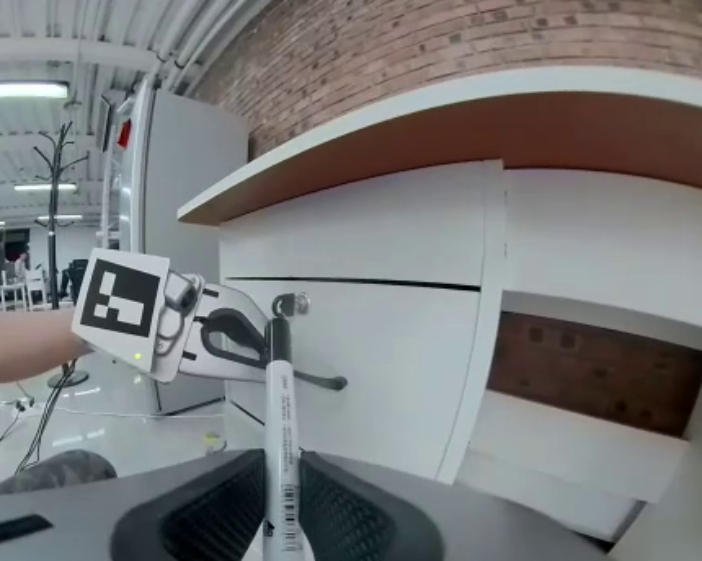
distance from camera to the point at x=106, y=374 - 1062 millimeters.
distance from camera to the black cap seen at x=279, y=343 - 141 millimeters.
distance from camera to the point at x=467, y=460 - 547 millimeters.
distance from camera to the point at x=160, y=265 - 161 millimeters.
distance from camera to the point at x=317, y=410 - 215 millimeters.
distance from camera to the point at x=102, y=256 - 125 millimeters.
